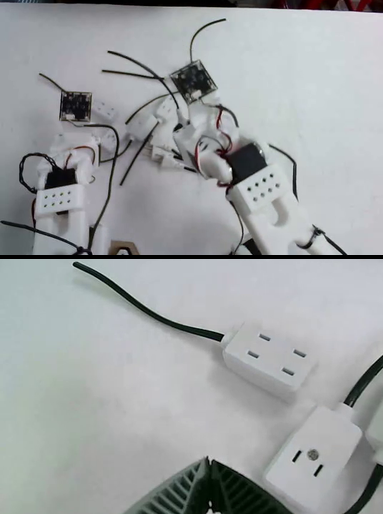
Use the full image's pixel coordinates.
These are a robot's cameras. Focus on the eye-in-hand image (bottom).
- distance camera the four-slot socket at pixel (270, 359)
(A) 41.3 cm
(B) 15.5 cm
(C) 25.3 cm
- (B) 15.5 cm
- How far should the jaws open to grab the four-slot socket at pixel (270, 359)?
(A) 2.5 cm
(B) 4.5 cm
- (A) 2.5 cm
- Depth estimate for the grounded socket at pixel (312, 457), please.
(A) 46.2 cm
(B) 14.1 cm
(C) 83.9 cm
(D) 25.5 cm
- (B) 14.1 cm
